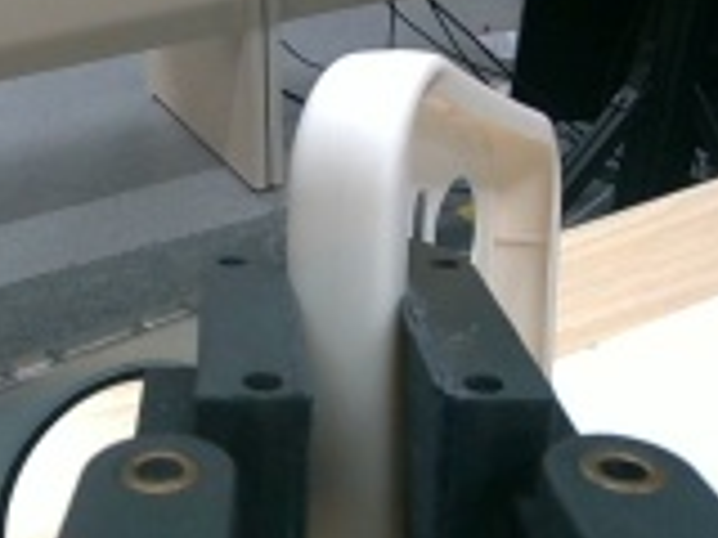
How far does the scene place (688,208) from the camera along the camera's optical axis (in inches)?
21.69

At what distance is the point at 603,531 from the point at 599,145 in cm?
155.3

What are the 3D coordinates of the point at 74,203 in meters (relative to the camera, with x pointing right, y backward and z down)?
(-0.568, -1.885, -0.129)

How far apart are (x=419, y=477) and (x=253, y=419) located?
1.7 centimetres

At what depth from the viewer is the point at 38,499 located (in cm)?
35.5

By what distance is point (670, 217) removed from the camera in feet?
1.778

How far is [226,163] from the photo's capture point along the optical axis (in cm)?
199.0

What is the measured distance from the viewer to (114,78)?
2.403 metres

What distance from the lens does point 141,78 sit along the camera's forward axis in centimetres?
237.7

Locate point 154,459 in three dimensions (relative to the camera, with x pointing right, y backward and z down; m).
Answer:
(-0.015, -0.072, 0.014)

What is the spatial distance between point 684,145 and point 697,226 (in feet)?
3.585

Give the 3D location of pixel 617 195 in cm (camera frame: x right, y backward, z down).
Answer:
(41.8, -165.9, -12.3)

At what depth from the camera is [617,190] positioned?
1.653m

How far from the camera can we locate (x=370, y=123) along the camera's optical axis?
0.310ft

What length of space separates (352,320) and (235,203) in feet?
5.969

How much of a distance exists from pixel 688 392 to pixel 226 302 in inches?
13.02

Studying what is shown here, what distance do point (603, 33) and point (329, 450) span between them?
1.553m

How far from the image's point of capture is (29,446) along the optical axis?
0.154 meters
